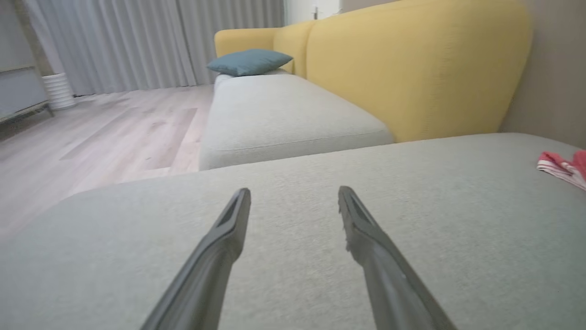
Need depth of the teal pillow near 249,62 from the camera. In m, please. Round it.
1.50 m or so.
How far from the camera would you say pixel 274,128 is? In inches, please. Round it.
Close to 24 in.
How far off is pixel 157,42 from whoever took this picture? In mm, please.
Around 2934 mm.
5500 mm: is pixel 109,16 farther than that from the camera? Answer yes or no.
No.
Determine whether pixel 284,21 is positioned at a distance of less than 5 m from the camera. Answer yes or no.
Yes.
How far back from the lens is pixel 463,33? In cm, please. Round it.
It's about 49 cm away.
